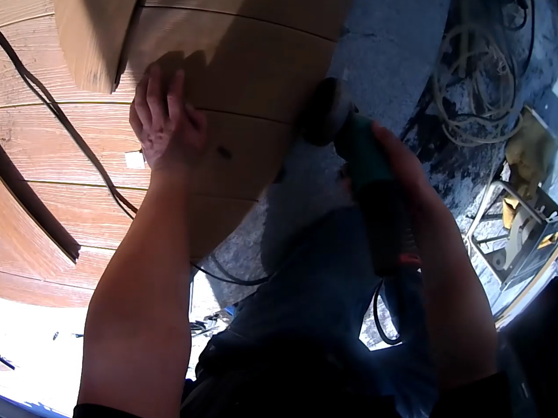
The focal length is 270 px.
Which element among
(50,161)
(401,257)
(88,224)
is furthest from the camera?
(88,224)

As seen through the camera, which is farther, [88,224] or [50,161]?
[88,224]

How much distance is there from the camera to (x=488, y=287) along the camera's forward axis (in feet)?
4.971

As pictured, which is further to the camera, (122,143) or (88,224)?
(88,224)

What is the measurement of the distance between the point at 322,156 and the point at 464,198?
0.637m

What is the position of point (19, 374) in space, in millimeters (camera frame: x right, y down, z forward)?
(-1995, 1300, 1079)

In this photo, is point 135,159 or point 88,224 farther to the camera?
point 88,224

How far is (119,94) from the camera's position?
12.78 inches

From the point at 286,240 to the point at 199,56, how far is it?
1.327 ft

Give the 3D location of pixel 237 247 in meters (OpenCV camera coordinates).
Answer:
(-0.088, 0.084, 0.580)

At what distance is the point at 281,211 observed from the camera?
1.777ft

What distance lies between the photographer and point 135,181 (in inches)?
16.25

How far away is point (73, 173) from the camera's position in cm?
36.9

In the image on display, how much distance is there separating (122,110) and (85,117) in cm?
6.7

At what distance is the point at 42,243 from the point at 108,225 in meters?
0.168

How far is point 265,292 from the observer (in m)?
0.493

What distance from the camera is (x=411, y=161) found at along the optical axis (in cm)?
30.2

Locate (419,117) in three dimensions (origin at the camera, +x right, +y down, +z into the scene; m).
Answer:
(0.347, -0.223, 0.577)

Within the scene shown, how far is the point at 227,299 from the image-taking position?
2.233 feet

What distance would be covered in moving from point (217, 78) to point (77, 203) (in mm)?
340

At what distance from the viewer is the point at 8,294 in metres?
0.485

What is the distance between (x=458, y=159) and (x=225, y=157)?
0.670 metres

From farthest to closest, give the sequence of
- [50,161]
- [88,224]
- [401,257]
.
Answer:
[88,224], [50,161], [401,257]
